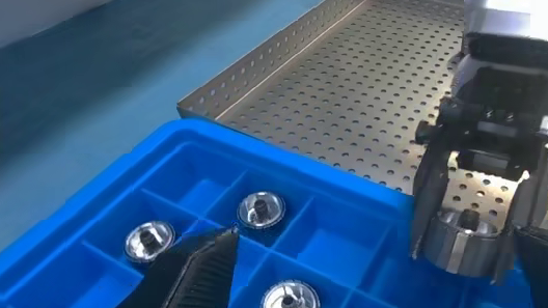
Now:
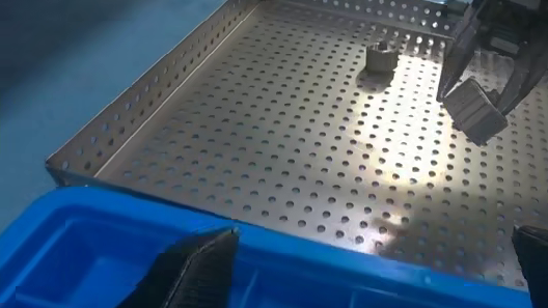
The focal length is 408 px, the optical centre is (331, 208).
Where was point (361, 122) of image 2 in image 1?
hidden
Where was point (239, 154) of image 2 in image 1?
[326, 116]
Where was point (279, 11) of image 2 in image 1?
[389, 1]
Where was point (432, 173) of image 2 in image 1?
hidden
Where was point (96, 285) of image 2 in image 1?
[195, 196]
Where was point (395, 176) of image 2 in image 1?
hidden
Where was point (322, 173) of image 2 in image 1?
[394, 139]
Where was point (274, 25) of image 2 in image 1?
[381, 12]
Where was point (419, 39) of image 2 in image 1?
hidden
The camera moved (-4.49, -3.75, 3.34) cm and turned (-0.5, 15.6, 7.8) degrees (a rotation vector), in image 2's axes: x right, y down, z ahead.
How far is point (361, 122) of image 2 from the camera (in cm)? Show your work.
Match in image 1: hidden, so can't triangulate
Depth by eye ≈ 38.8 cm
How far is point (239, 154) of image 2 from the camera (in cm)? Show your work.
Match in image 1: (326, 116)
Lens distortion: small
With the camera's turn undone = (326, 116) rotated by (0.5, -15.6, -7.8) degrees = (198, 117)
Shift in x = 198 − 239 = -41 px
Pixels from centre = 198 − 331 = -133 px
Depth = (focal length × move right − pixels from centre × move ahead) ÷ shift = (408 × (-4.49) − (-133) × 3.34) ÷ (-41) = (-1831.92 − (-444.22)) ÷ (-41) = -1387.7 ÷ (-41) = 33.8 cm
